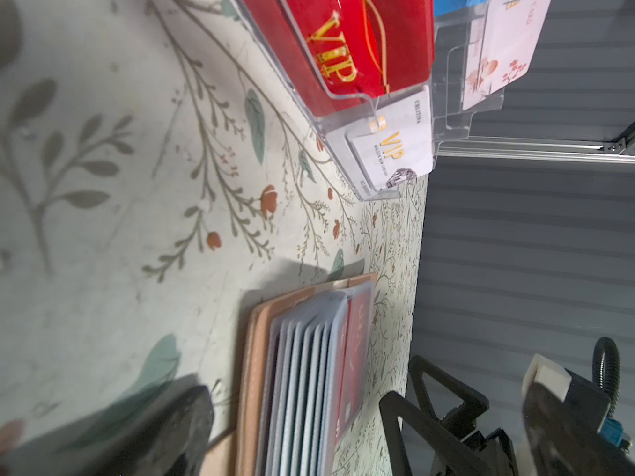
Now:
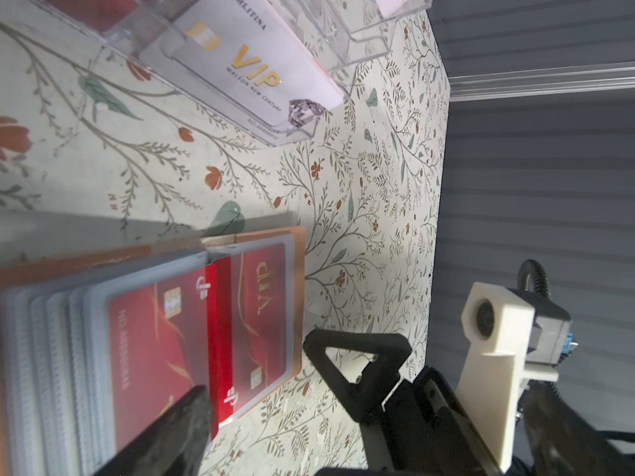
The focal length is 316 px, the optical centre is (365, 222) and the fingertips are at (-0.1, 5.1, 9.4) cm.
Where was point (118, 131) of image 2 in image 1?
[307, 193]
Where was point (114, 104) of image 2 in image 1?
[308, 171]
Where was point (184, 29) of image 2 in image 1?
[370, 119]
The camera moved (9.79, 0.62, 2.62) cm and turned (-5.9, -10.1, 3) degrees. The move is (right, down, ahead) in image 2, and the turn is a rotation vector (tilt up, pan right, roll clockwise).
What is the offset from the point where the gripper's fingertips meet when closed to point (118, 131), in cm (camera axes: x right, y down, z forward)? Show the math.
In image 1: (307, 193)
Lens distortion: small
With the camera's turn undone = (307, 193) rotated by (5.9, 10.1, -3) degrees = (361, 162)
Disparity in x = 361 - 118 = 243 px
Pixels from centre = 361 - 365 = -4 px
Depth = (focal length * move right - pixels from centre * move ahead) / disparity = (316 * 9.79 - (-4) * 2.62) / 243 = (3093.64 - (-10.48)) / 243 = 3104.12 / 243 = 12.8 cm
Right of the camera: about -10.1 cm
Down from the camera: about -3.5 cm
Offset = (right, down, depth) - fingertips = (-10.1, -3.5, 12.8) - (-0.1, 5.1, 9.4) = (-10.0, -8.6, 3.4) cm
Between the fingers? no
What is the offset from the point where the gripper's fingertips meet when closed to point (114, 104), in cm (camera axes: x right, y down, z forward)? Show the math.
In image 1: (308, 171)
Lens distortion: small
With the camera's turn undone = (308, 171) rotated by (5.9, 10.1, -3) degrees = (360, 140)
Disparity in x = 360 - 114 = 246 px
Pixels from centre = 360 - 365 = -5 px
Depth = (focal length * move right - pixels from centre * move ahead) / disparity = (316 * 9.79 - (-5) * 2.62) / 246 = (3093.64 - (-13.1)) / 246 = 3106.74 / 246 = 12.6 cm
Right of the camera: about -10.1 cm
Down from the camera: about -4.4 cm
Offset = (right, down, depth) - fingertips = (-10.1, -4.4, 12.6) - (-0.1, 5.1, 9.4) = (-10.0, -9.5, 3.2) cm
Between the fingers? no
